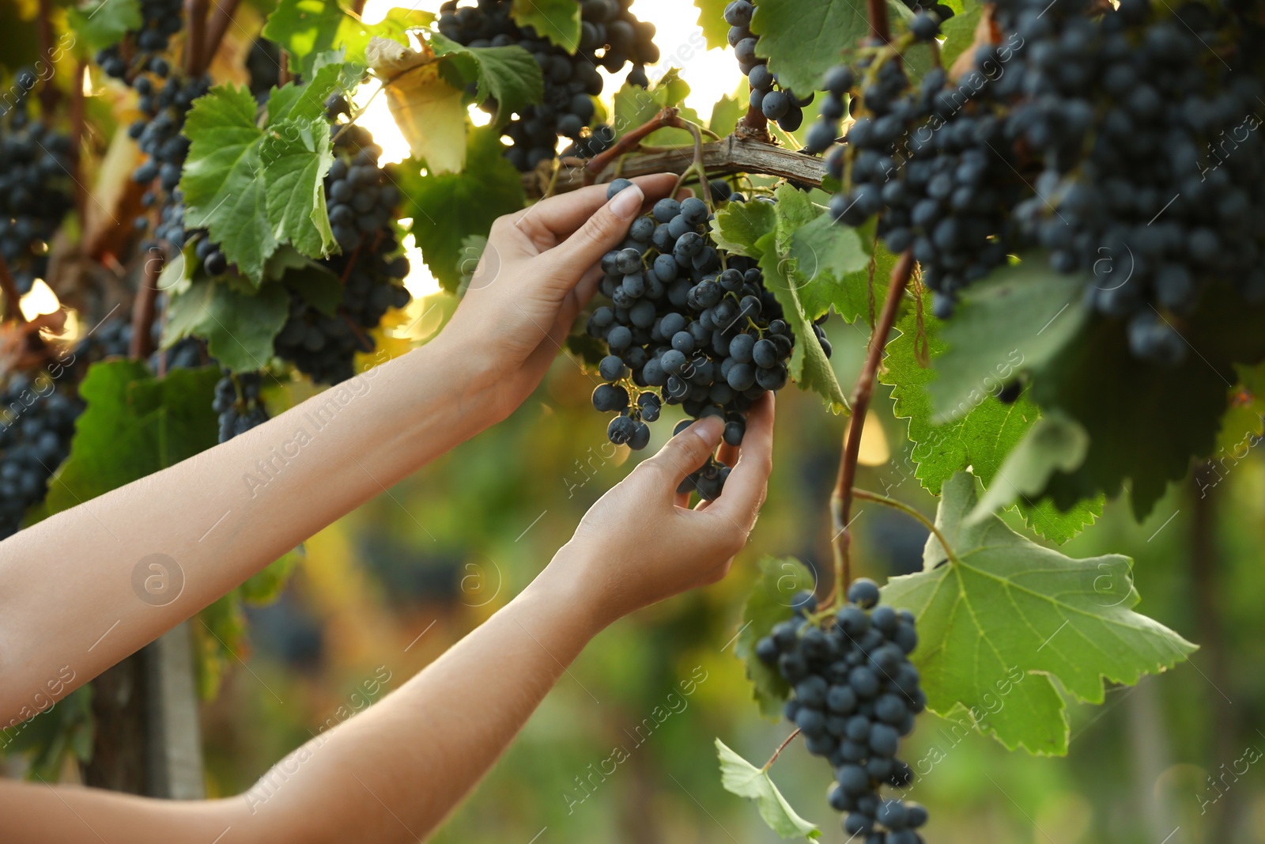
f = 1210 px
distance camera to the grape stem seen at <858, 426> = 56cm
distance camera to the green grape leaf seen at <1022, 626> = 63cm
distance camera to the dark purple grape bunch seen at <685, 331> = 62cm
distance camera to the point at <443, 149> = 72cm
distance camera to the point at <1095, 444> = 46cm
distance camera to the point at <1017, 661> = 62cm
